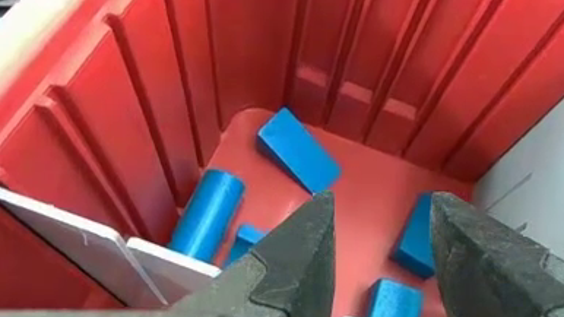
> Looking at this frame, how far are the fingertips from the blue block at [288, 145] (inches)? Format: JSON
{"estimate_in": 10}
